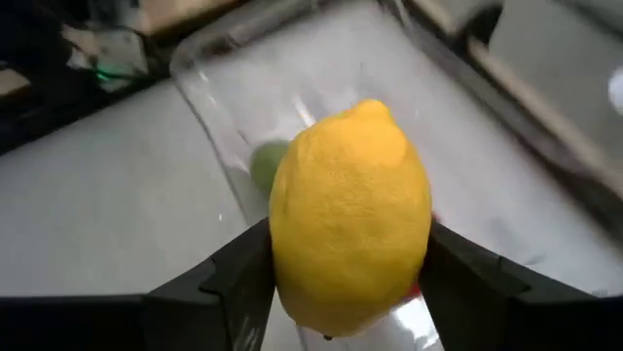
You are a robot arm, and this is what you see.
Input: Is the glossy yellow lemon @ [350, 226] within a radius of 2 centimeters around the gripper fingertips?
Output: No
